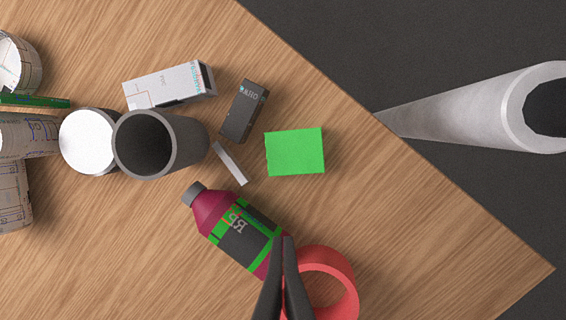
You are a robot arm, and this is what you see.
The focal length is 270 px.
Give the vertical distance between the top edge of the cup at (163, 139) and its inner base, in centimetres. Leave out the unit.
8
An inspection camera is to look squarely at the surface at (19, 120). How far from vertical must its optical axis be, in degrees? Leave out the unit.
89
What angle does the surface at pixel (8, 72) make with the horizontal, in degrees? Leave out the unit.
0
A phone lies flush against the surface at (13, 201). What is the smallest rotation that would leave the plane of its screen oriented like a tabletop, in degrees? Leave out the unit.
83
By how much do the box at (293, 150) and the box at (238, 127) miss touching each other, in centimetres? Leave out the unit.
2
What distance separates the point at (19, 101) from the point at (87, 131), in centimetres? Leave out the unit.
7
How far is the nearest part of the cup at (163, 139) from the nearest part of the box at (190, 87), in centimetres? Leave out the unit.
1
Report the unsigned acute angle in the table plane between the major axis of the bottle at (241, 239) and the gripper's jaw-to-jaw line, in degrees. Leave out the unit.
36
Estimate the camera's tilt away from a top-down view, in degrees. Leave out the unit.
11
